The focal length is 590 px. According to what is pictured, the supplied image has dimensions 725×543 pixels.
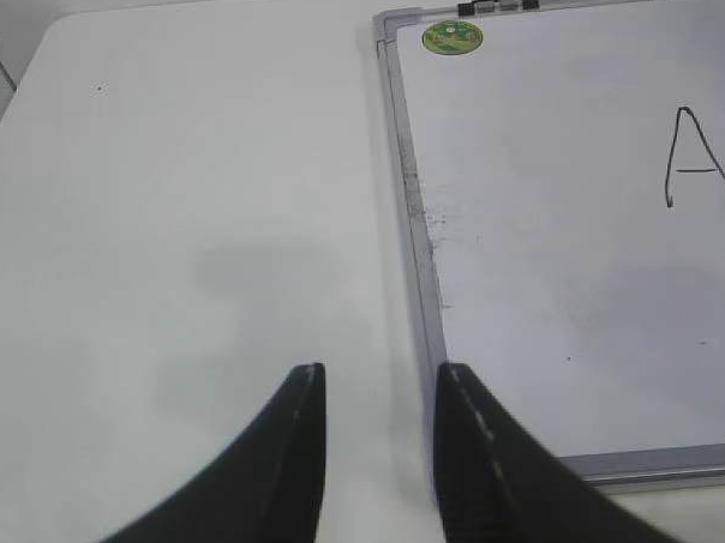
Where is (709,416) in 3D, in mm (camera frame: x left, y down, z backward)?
(-182, 76, -313)

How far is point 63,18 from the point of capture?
2.046 feet

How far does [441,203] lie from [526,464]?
34.7 centimetres

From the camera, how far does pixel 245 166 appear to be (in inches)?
18.26

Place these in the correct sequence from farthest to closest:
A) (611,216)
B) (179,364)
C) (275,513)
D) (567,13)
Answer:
(567,13) → (611,216) → (179,364) → (275,513)

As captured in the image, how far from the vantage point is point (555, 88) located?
1.591 feet

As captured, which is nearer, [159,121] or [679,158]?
[679,158]

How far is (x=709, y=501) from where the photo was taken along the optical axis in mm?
293

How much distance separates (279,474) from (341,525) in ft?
0.792

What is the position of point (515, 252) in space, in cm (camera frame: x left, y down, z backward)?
(-10.1, -1.3, -38.8)

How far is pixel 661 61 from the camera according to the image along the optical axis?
493 mm

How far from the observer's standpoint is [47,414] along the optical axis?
0.348 metres

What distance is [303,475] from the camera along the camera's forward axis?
8.9 centimetres

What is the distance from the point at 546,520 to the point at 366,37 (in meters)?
0.551

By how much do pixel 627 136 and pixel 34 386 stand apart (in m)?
0.439

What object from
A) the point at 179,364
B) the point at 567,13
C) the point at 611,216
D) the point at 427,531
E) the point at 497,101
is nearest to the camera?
the point at 427,531

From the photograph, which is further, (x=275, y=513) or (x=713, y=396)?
(x=713, y=396)

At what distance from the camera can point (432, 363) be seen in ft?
1.130

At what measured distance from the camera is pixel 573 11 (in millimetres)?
550

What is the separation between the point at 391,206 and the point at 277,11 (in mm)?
301

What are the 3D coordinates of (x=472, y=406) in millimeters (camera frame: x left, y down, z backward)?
(-18, 22, -98)

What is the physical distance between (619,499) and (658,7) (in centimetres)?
45.7

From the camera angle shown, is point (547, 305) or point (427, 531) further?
point (547, 305)
